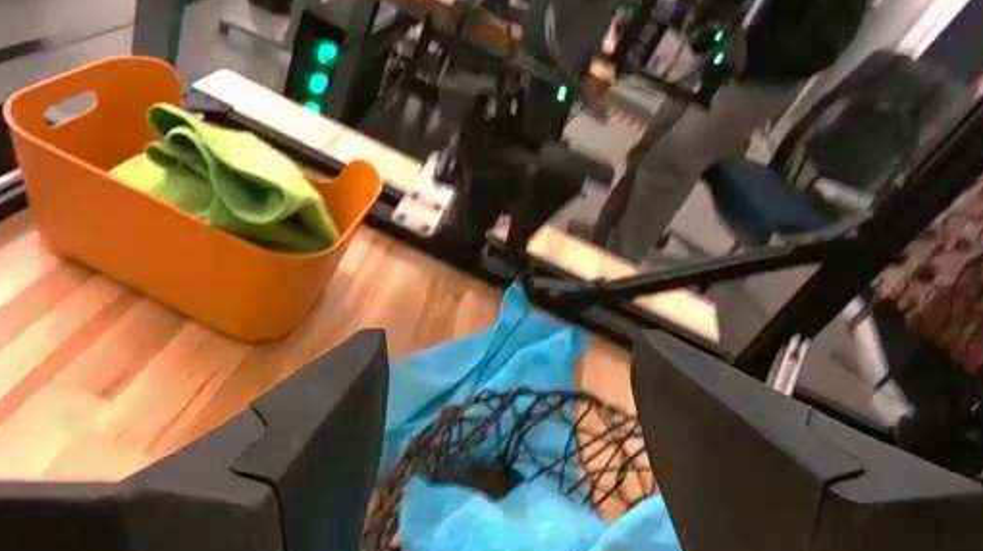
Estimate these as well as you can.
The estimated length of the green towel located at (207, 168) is 154 mm.
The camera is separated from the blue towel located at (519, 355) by 582 mm.
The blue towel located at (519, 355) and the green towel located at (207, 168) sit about 313 mm from each other.
